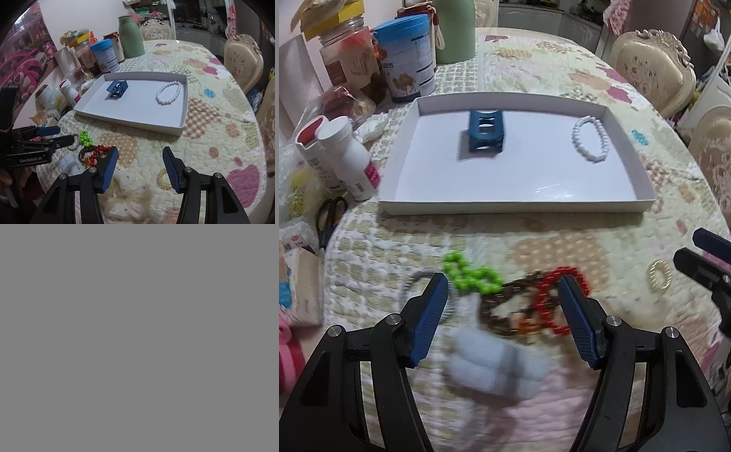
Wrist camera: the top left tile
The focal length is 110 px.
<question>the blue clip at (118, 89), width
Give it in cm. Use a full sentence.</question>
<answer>Measured across, the blue clip at (118, 89) comes to 7.4 centimetres.</answer>
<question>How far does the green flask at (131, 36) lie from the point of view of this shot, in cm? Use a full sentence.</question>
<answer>In camera coordinates, the green flask at (131, 36) has a depth of 44.4 centimetres.</answer>
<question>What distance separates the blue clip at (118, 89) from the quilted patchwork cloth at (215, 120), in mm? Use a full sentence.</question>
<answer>The segment joining the blue clip at (118, 89) and the quilted patchwork cloth at (215, 120) has a length of 293 millimetres.</answer>
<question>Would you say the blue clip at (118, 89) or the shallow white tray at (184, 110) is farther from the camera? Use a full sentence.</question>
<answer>Ranking the blue clip at (118, 89) and the shallow white tray at (184, 110) by depth, the farther comes out as the blue clip.</answer>
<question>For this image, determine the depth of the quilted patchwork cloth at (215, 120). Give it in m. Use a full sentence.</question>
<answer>The depth of the quilted patchwork cloth at (215, 120) is 0.219 metres.</answer>
